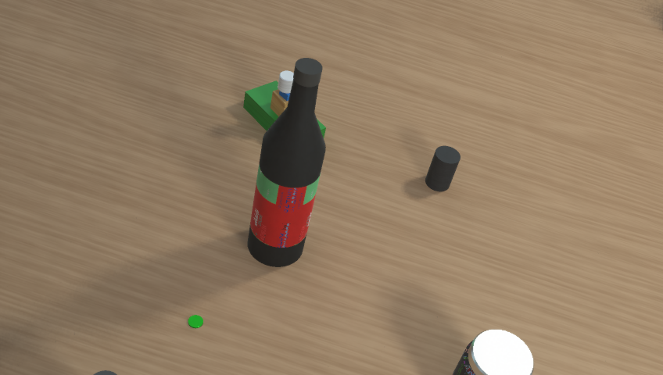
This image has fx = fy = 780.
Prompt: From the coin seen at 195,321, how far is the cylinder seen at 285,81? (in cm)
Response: Around 39.0 centimetres.

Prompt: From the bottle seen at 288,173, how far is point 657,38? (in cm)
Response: Around 107.0 centimetres.

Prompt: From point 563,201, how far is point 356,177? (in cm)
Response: Around 33.0 centimetres.

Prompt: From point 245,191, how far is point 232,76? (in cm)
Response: Around 26.6 centimetres.

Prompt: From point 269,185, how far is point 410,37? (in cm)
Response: Around 65.0 centimetres.

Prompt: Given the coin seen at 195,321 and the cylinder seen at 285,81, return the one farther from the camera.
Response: The cylinder.

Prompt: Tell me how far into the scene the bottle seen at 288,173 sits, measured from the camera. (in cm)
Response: Around 91.5 centimetres.

